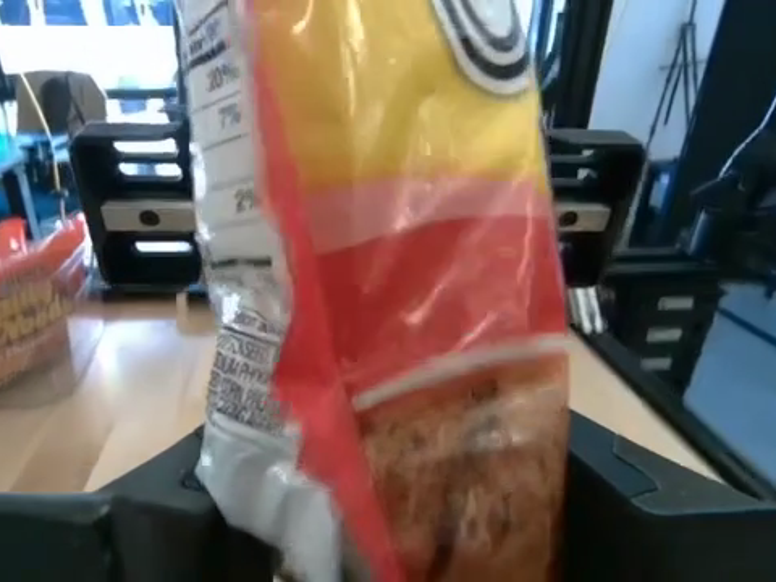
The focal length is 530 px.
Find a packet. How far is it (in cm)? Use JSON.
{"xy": [375, 212], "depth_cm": 5.8}
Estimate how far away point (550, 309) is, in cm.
6.4
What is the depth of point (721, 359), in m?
1.749
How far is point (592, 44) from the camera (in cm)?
51.3
